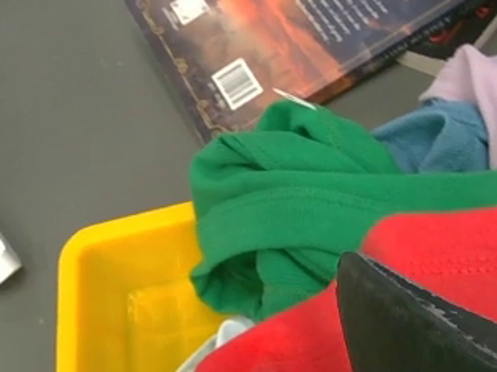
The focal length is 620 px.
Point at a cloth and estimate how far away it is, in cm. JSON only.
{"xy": [442, 136], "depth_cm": 24.8}
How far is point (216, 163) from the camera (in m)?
0.273
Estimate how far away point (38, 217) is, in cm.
44.1
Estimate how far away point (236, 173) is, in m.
0.266
